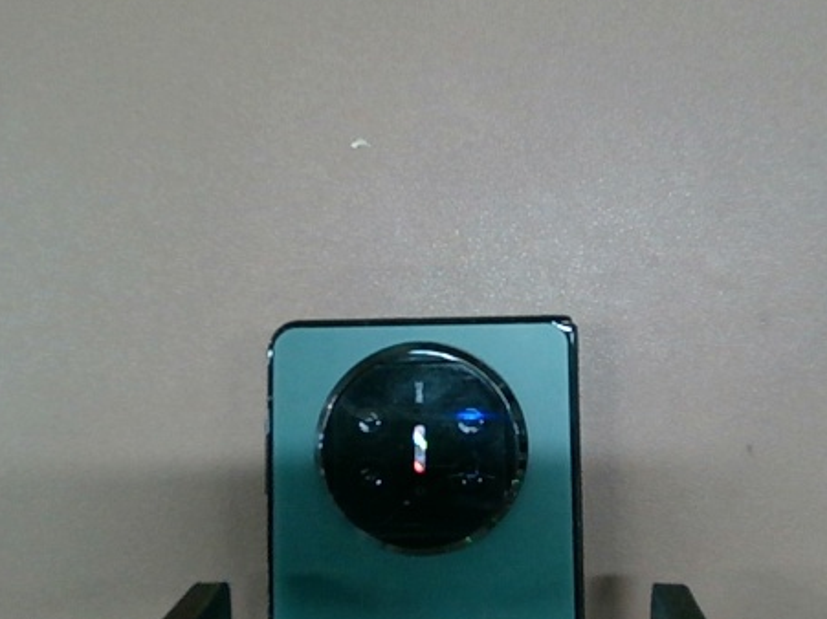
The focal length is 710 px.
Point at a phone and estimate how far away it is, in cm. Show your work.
Position in the image: (426, 508)
Opposite edges: (270, 542), (580, 540)
Size in the image = sqrt((580 - 270)^2 + (542 - 540)^2) = 310 px
Physical size ≈ 7.0 cm
Distance from the camera = focal length * physical size / size in the image = 710 * 7.0 / 310 = 16.0 cm
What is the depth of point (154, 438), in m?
0.171
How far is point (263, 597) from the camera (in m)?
0.170
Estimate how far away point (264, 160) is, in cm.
17.6
